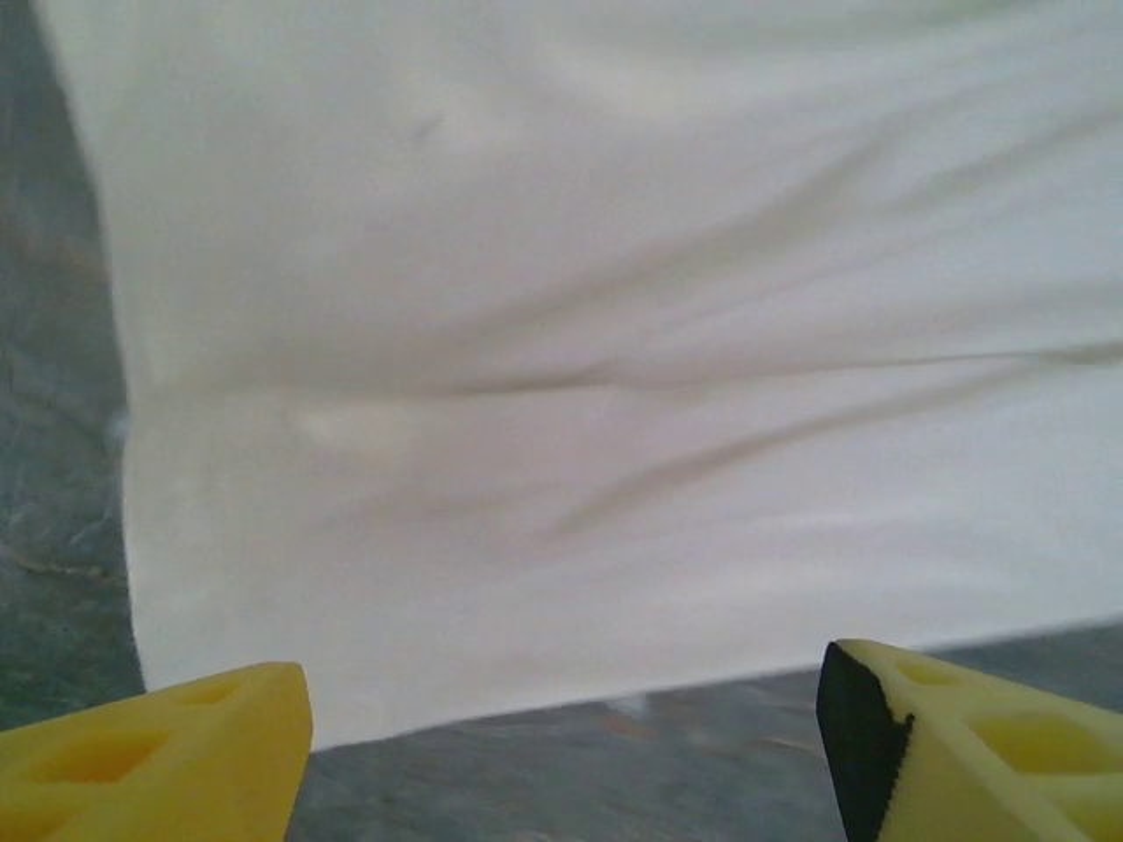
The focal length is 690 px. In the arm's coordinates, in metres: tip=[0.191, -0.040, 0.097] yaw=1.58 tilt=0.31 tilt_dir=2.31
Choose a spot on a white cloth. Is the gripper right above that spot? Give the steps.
White cloth: pixel (590, 349)
Spot straight below the gripper: (484, 476)
Gap right in the image ≈ 0.028 m
Gap up in the image ≈ 0.031 m
Image right, in the arm's axes = (cos(yaw), sin(yaw)) = (cos(1.58), sin(1.58)) = (-0.009, 1.000)
Image up, in the arm's axes = (-sin(yaw), cos(yaw)) = (-1.000, -0.009)
Move = gap right × image right + gap up × image up = 0.028 × (-0.009, 1.000) + 0.031 × (-1.000, -0.009) = (-0.031, 0.028) m
Target = tip + move = (0.191, -0.040) + (-0.031, 0.028) = (0.160, -0.012) m
Length of the move = √((-0.031)² + 0.028²) = 0.042 m
Lined up (within 0.02 m)? 0.042 ≥ 0.02, so no
